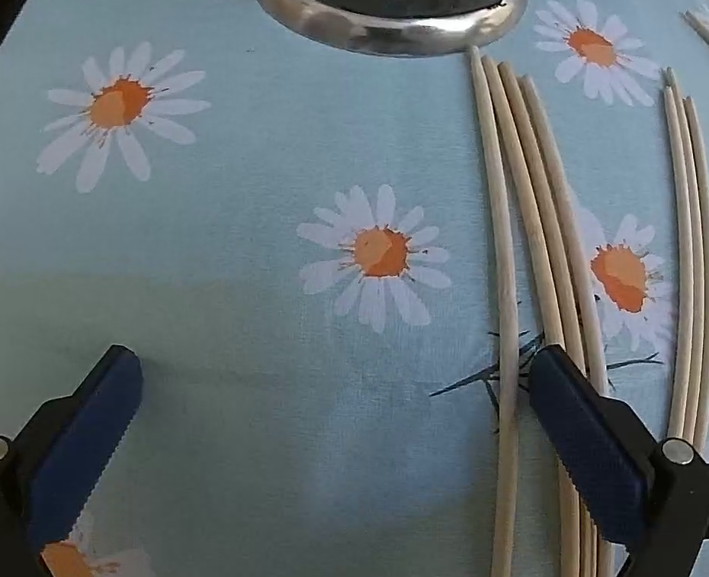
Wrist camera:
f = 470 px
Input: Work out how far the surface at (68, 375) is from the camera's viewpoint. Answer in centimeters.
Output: 11.1 cm
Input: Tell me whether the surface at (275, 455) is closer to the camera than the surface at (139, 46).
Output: Yes
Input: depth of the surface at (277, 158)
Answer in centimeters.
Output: 13.3 cm
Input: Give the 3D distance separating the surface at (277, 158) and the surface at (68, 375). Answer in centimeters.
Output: 8.8 cm
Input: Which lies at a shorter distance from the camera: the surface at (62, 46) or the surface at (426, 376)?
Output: The surface at (426, 376)
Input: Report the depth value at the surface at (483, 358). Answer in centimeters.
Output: 11.9 cm
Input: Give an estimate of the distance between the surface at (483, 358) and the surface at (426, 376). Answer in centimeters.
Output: 1.6 cm
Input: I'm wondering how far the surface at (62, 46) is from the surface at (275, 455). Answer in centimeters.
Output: 17.2 cm
